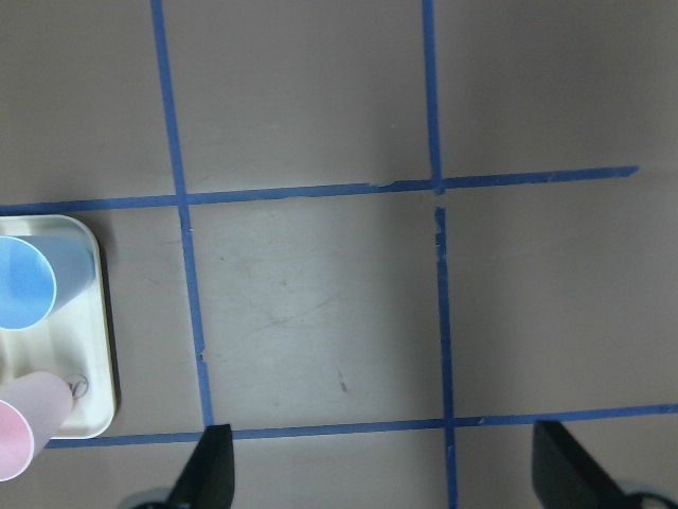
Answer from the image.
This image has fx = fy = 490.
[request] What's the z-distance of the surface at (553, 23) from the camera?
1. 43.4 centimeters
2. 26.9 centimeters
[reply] 1. 43.4 centimeters
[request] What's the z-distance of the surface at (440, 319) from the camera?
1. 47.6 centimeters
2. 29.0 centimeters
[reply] 1. 47.6 centimeters
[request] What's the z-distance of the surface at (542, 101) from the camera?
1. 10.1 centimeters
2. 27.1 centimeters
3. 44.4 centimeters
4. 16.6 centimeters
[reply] 3. 44.4 centimeters
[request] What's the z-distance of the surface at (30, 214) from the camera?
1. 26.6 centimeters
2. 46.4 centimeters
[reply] 2. 46.4 centimeters
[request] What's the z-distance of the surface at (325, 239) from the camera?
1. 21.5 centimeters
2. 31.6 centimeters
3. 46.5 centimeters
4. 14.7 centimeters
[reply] 3. 46.5 centimeters
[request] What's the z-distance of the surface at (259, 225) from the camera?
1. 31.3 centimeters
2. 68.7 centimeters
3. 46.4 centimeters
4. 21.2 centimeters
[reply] 3. 46.4 centimeters
